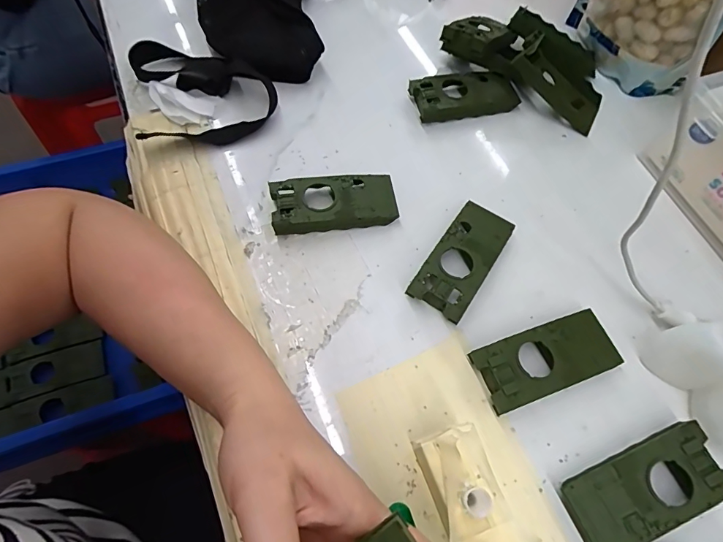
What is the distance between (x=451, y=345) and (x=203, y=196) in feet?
0.801

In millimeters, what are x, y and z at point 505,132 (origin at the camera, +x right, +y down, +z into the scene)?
(141, -136, 413)

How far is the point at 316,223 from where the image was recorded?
1.135ft

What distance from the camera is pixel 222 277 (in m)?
0.330

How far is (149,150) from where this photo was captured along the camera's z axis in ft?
1.275

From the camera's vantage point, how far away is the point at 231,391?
0.223m

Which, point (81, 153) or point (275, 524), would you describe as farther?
point (81, 153)

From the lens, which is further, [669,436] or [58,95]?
[58,95]

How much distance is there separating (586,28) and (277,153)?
35.8 cm

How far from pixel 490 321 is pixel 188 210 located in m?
0.263

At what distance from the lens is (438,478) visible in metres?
0.251

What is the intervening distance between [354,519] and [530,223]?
286 mm

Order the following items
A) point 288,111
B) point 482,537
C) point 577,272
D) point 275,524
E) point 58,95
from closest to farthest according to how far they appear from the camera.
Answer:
point 275,524
point 482,537
point 577,272
point 288,111
point 58,95

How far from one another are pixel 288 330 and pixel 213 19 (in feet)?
1.099

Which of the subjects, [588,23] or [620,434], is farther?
[588,23]

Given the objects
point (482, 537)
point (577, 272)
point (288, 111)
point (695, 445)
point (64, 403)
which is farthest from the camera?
point (64, 403)

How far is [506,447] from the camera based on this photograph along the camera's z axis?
29.0 cm

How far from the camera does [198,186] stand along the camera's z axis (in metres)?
0.371

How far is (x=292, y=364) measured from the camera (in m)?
0.309

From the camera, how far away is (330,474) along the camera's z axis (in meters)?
0.189

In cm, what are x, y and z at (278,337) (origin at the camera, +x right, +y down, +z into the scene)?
(-6.2, 5.0, 31.7)

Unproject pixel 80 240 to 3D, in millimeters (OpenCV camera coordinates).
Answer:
(-184, -20, 276)

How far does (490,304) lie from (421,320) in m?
0.057
